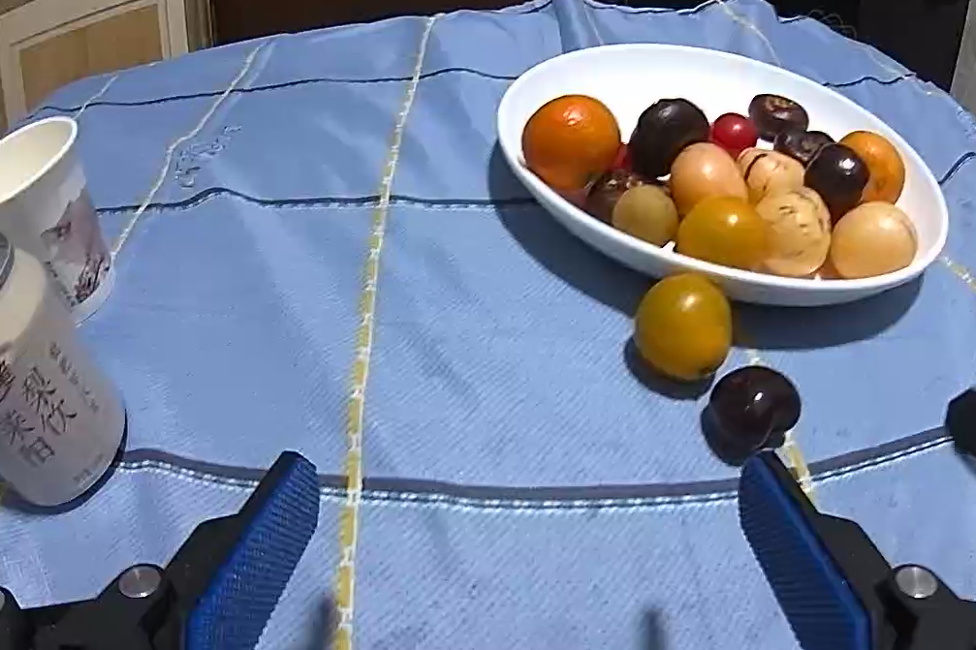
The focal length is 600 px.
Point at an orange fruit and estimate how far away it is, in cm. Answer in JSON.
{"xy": [571, 139], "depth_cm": 25.0}
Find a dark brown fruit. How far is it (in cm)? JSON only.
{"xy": [673, 121], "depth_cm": 25.8}
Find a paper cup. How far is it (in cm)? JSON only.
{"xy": [27, 191], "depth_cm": 17.9}
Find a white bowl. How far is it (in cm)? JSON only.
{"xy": [630, 77], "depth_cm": 38.0}
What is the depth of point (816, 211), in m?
0.24
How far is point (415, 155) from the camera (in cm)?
34.0
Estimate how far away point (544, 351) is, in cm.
23.5
